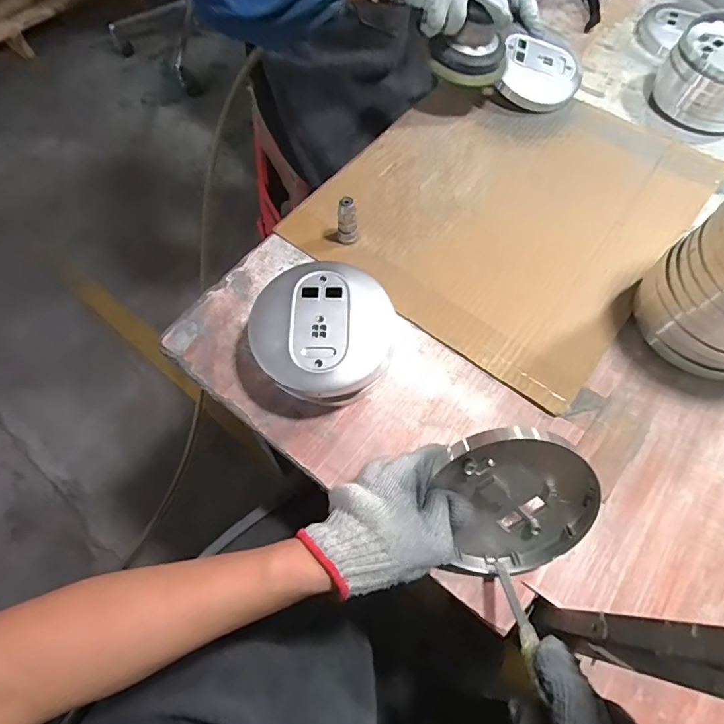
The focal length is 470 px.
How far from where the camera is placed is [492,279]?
525mm

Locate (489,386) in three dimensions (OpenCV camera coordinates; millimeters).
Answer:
(127, 25, 470)

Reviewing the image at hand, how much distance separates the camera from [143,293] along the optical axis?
3.895 feet

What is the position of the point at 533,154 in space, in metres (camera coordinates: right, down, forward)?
(0.221, -0.267, 0.605)

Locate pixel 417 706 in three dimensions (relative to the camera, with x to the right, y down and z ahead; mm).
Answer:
(68, 424, 575)

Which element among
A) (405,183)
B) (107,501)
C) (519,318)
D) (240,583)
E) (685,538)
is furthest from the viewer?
(107,501)

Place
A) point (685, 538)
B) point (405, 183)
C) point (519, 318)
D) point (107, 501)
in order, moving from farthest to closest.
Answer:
1. point (107, 501)
2. point (405, 183)
3. point (519, 318)
4. point (685, 538)

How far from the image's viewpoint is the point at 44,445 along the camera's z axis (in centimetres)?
112.2

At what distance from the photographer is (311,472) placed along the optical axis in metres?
0.430

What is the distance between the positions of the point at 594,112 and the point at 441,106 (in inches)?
8.04

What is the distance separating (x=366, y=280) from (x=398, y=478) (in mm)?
199

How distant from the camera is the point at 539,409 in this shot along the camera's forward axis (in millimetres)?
459

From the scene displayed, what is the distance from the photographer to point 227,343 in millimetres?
486

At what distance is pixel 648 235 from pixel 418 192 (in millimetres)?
274

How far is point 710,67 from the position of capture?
59.2cm

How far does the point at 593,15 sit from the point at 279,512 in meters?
0.842

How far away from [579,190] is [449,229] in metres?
0.178

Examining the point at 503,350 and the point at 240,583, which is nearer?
the point at 240,583

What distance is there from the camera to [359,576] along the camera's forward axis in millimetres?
331

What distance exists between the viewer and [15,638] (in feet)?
0.927

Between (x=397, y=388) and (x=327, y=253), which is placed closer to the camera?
(x=397, y=388)

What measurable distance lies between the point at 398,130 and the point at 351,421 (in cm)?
41.4

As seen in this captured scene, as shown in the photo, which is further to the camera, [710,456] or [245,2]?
[245,2]
